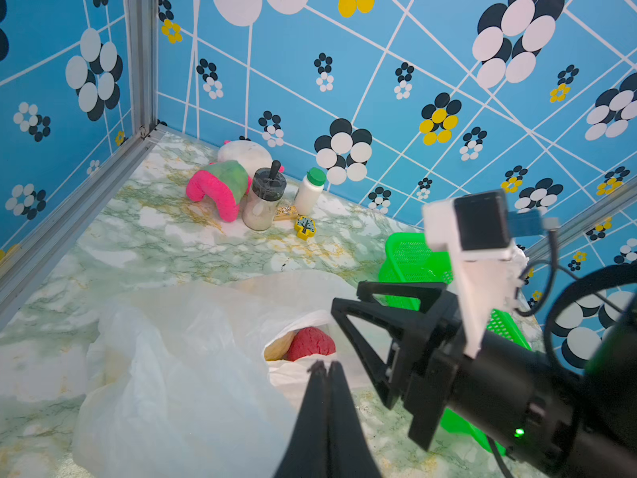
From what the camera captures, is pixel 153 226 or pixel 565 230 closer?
pixel 153 226

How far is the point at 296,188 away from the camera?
2.287ft

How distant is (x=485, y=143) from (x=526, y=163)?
13.9 centimetres

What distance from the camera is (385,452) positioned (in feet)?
1.38

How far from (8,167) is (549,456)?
0.60 meters

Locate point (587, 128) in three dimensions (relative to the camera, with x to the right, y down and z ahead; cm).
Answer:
(64.6, -24.8, 62.2)

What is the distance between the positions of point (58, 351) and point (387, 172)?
709mm

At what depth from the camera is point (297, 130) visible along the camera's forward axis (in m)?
0.65

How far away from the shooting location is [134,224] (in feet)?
1.51

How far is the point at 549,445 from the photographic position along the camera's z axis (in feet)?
0.47

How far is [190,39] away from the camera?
521 mm

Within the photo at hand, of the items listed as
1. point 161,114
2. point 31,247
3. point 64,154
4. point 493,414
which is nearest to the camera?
point 493,414

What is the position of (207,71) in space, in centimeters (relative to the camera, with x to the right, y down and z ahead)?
(-24.0, -33.9, 56.2)

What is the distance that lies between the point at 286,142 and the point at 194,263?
36.6 cm

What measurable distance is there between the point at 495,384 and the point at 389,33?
1.882 ft

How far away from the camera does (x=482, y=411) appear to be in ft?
0.52

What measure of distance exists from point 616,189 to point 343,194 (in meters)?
0.76

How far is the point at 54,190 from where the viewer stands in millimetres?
444

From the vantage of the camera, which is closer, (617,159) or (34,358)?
(34,358)

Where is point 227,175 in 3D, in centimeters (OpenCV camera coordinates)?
(-17.3, -11.6, 51.0)

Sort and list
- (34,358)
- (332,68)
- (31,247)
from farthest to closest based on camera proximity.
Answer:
(332,68) > (31,247) > (34,358)

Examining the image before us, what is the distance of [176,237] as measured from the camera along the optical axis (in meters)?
0.48

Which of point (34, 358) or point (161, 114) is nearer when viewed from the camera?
point (34, 358)
